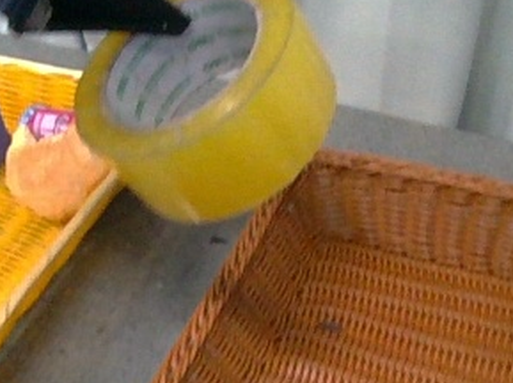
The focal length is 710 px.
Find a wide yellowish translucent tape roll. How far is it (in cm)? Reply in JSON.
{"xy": [208, 116], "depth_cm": 29.7}
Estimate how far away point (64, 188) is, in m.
0.53
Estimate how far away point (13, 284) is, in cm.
51.8
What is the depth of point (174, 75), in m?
0.36
